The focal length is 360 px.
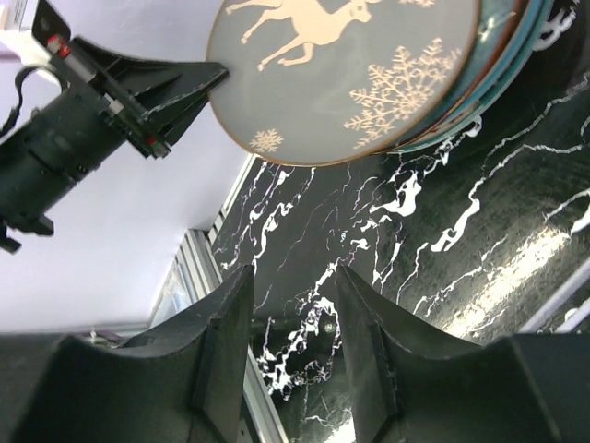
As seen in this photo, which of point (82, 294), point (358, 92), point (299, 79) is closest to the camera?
point (358, 92)

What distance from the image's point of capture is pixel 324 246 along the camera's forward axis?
388mm

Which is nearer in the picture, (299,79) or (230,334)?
(230,334)

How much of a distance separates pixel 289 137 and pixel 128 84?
0.141 metres

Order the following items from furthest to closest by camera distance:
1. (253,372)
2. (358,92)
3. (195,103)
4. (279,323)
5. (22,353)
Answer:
(253,372)
(279,323)
(195,103)
(358,92)
(22,353)

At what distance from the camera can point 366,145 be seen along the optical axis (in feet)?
0.801

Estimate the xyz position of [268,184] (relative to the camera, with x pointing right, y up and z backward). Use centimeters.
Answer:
(-4.0, 5.5, -48.0)

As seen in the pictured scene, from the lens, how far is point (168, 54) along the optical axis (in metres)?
0.457

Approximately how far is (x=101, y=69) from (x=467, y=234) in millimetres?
307

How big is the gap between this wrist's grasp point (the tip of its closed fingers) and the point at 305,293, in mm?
261

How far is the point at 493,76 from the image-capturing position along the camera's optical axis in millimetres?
232

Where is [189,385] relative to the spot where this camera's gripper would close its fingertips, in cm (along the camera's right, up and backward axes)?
(-1.6, -0.7, 9.0)

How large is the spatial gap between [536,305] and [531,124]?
121mm

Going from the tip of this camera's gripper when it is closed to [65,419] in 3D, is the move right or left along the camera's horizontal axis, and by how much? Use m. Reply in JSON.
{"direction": "left", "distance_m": 0.020}

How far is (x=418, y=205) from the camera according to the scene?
30.4 centimetres

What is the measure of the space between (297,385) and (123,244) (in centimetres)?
41.8

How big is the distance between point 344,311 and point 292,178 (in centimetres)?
33.8

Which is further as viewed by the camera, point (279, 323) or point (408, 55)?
point (279, 323)

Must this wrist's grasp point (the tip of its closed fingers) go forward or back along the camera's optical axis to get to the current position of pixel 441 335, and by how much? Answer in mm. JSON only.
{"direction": "back", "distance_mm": 73}

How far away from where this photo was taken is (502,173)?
0.255 m

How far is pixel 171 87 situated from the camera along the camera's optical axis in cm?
29.4

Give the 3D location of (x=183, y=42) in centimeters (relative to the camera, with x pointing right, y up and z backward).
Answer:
(-14.6, 23.2, -45.6)

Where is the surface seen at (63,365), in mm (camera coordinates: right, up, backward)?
(-22, -13, -33)

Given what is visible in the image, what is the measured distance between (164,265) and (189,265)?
96 millimetres

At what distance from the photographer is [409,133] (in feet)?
0.824

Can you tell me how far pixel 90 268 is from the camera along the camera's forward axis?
0.644 meters
